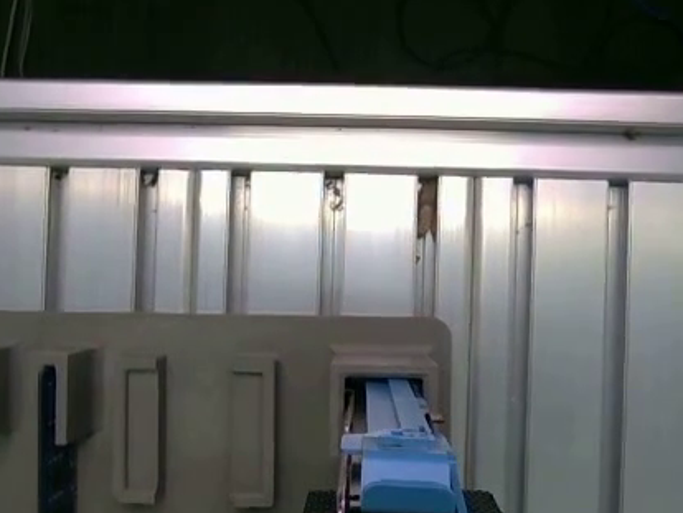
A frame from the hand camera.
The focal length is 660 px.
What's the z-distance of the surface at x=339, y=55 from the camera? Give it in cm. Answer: About 113.0cm.
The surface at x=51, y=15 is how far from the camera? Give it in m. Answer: About 1.166m.
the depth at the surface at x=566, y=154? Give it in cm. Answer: About 27.5cm.
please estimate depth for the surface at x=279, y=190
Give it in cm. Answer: About 28.1cm.
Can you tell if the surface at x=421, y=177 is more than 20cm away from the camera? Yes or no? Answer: Yes.
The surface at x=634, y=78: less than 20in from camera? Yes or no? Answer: No.
